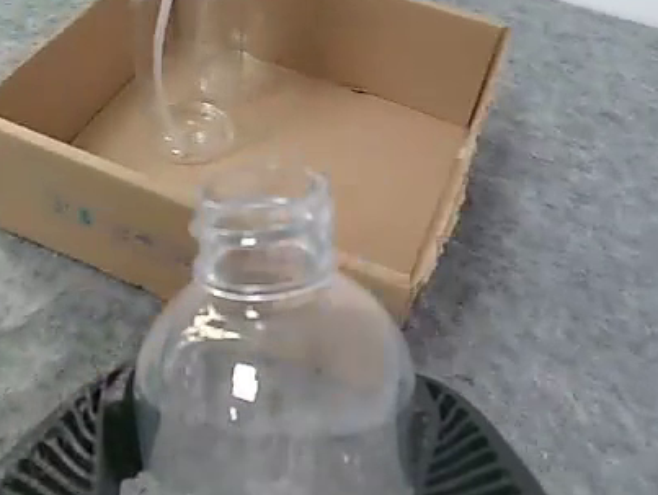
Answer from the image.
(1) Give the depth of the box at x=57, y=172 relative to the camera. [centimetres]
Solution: 22.0 centimetres.
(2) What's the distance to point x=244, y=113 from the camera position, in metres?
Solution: 0.318 metres.
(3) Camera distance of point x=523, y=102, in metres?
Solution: 0.341 metres.
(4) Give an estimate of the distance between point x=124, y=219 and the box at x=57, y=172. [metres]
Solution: 0.025 metres.
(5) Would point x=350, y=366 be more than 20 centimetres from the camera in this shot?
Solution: No.
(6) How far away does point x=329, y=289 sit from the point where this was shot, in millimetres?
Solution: 116 millimetres.
